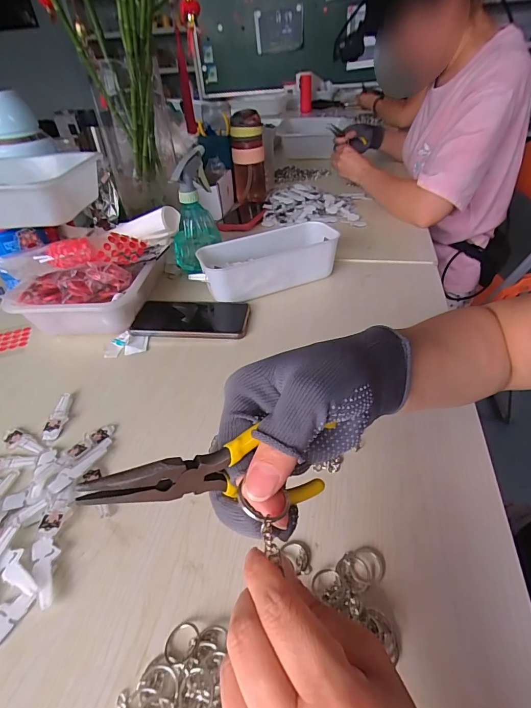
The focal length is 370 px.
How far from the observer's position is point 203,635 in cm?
24.9

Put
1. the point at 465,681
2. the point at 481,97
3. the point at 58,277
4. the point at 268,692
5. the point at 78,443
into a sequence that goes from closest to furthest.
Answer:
the point at 268,692, the point at 465,681, the point at 78,443, the point at 58,277, the point at 481,97

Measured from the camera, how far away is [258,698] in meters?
0.130

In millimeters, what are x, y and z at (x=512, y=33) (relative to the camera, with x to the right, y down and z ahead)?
(461, -596, 685)

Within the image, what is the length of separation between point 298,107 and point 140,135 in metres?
2.005

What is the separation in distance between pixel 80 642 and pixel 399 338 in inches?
11.71

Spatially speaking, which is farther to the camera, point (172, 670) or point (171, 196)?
point (171, 196)

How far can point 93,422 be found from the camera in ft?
1.320

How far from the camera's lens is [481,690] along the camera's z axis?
222 millimetres

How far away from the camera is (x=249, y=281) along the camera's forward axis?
0.548 m

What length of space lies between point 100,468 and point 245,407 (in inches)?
9.53

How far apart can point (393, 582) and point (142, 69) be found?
2.448ft

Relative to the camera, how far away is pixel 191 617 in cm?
26.1

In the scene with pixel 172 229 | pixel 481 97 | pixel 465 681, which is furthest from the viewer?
pixel 481 97

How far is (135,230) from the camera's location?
606 millimetres

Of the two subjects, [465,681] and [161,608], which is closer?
[465,681]

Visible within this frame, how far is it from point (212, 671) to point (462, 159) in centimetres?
81.5

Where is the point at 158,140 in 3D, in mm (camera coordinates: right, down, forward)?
(-215, -426, 735)

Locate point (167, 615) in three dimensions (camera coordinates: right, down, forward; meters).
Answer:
(-0.070, 0.187, 0.263)

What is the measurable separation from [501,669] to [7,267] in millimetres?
690

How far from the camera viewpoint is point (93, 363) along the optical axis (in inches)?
19.05

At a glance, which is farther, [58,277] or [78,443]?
[58,277]

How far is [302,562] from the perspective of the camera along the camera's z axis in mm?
282
